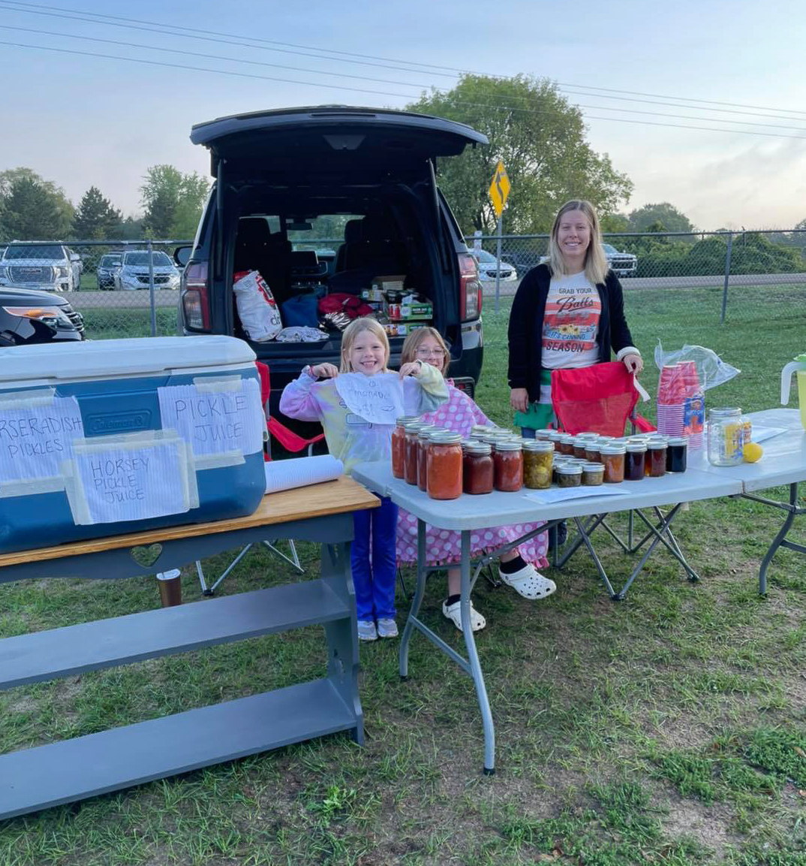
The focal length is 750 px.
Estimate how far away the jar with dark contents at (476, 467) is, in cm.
210.9
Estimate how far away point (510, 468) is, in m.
2.141
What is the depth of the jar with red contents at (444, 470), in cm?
206.4
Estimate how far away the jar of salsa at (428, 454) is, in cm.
214.8
